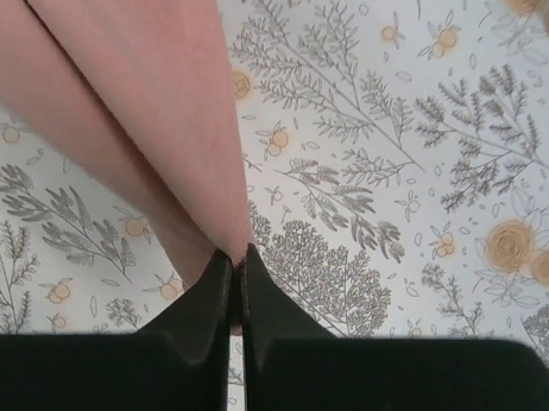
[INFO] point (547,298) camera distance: 37.1 centimeters
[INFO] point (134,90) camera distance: 17.1 centimeters
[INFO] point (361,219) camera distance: 32.1 centimeters
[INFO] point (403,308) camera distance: 34.3 centimeters
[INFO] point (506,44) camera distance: 32.3 centimeters
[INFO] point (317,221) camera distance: 31.4 centimeters
